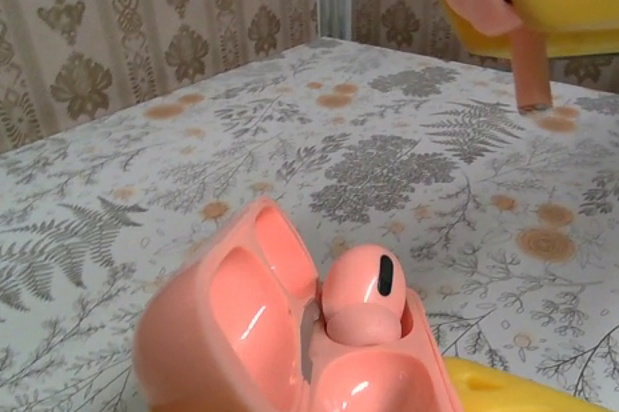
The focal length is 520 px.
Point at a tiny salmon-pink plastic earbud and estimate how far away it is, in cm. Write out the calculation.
Pixel: (362, 299)
Edge pixels: (320, 296), (404, 296)
Span in pixels = 404 - 320 = 84 px
True span: about 1.5 cm
Distance from the camera = focal length * true span / span in pixels = 520 * 1.5 / 84 = 9.3 cm
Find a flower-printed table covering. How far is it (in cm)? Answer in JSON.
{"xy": [594, 250], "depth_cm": 35.6}
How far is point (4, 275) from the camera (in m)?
0.322
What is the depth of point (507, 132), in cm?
51.7
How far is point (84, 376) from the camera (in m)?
0.258
